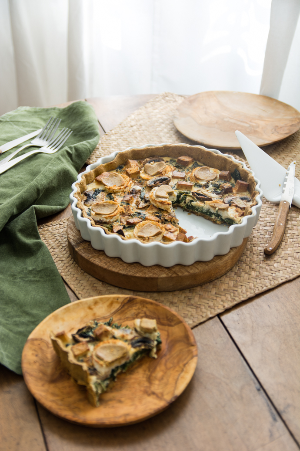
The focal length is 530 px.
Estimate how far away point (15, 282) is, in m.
0.71
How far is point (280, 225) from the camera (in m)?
0.77
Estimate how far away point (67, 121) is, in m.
1.05
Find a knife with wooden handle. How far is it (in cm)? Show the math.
Position in the image: (282, 210)
Endpoints: (270, 255), (295, 161)
Apparent size = √((295 − 270)² + (255 − 161)²) = 97 px
Actual size ≈ 14.5 cm
Depth = focal length × actual size ÷ apparent size = 530 × 14.5 ÷ 97 = 79.2 cm
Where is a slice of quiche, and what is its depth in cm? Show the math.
Position in the image: (104, 351)
Endpoints: (63, 365), (159, 333)
Apparent size = √((159 − 63)² + (365 − 333)²) = 101 px
Actual size ≈ 11.0 cm
Depth = focal length × actual size ÷ apparent size = 530 × 11.0 ÷ 101 = 57.7 cm
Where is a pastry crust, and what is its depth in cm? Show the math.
Position in the image: (182, 188)
Endpoints: (75, 195), (255, 183)
Apparent size = √((255 − 75)² + (195 − 183)²) = 180 px
Actual size ≈ 28.4 cm
Depth = focal length × actual size ÷ apparent size = 530 × 28.4 ÷ 180 = 83.6 cm
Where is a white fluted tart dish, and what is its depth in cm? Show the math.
Position in the image: (166, 204)
Endpoints: (71, 205), (260, 201)
Apparent size = √((260 − 71)² + (205 − 201)²) = 189 px
Actual size ≈ 28.5 cm
Depth = focal length × actual size ÷ apparent size = 530 × 28.5 ÷ 189 = 79.9 cm
